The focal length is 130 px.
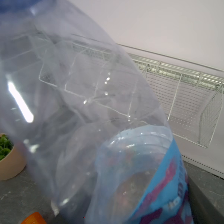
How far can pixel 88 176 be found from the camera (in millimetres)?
291

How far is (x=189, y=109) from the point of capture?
1.333ft

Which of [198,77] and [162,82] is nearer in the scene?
[198,77]

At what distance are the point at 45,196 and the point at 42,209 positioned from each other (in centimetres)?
3.7

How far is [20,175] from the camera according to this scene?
1.995 ft

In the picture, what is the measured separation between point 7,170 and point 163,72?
643mm

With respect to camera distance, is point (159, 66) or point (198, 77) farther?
point (159, 66)

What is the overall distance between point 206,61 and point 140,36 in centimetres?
20.1

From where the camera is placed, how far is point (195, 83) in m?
0.329

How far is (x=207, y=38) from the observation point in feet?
0.858

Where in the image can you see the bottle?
(73, 97)

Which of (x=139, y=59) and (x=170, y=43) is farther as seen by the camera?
(x=139, y=59)

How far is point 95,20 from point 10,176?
0.626 metres

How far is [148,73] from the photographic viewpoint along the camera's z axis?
0.413 meters

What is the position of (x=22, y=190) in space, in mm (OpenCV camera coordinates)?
(-324, 274, 568)

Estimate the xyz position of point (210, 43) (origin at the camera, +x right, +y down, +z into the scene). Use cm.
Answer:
(24.3, -16.0, 26.3)

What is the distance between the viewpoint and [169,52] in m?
0.334

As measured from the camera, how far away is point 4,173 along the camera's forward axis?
21.92 inches
